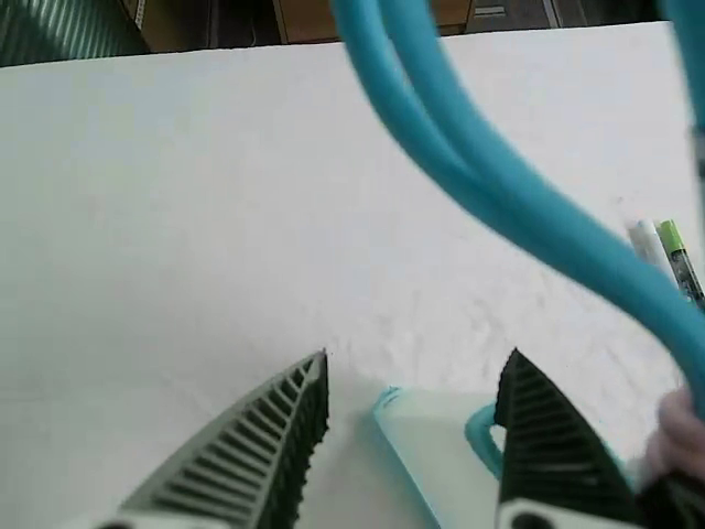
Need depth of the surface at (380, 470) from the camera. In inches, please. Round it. ~13 in.
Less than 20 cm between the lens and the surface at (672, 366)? No.
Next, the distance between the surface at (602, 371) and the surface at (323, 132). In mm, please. ~288 mm.
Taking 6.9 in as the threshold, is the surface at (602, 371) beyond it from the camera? Yes.
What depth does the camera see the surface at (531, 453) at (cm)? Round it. ~9 cm.
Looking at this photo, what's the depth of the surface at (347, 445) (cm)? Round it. ~33 cm.
